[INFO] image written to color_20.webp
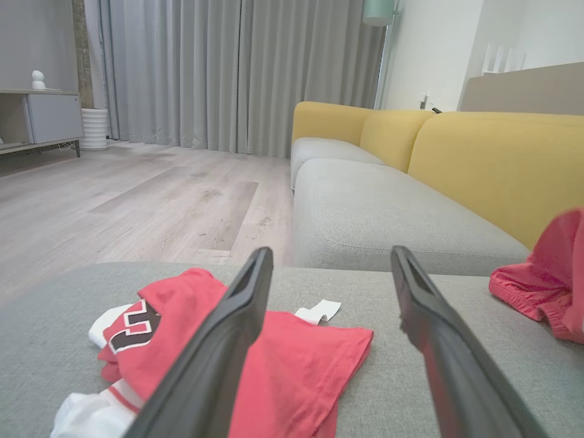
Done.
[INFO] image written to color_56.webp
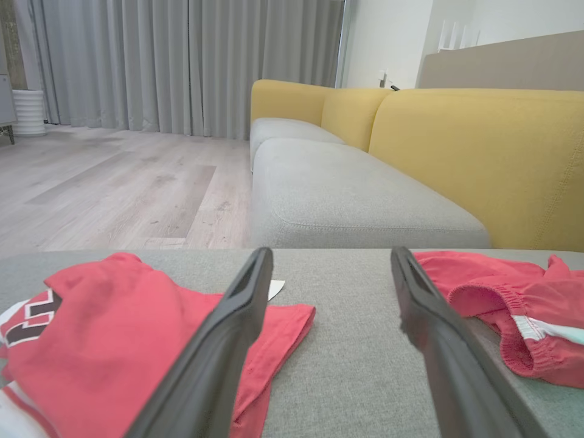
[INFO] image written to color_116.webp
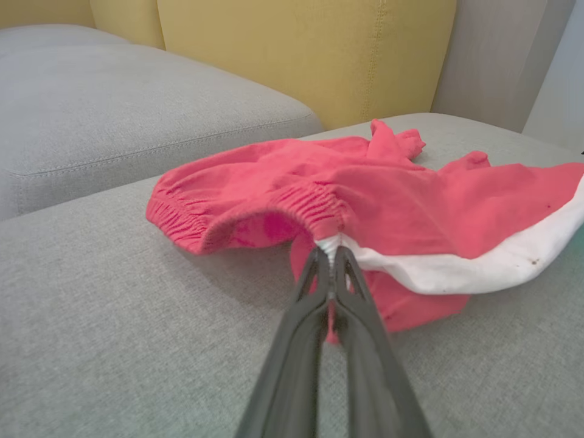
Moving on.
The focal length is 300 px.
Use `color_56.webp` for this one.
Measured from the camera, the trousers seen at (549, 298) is 0.7 ft away.
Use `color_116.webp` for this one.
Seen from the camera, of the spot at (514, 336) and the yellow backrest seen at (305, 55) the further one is the yellow backrest seen at (305, 55).
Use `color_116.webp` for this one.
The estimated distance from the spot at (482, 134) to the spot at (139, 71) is 2.4 ft.
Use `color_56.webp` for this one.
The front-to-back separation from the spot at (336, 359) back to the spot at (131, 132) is 9.8 ft.
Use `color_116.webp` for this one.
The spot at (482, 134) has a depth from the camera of 1.4 ft.
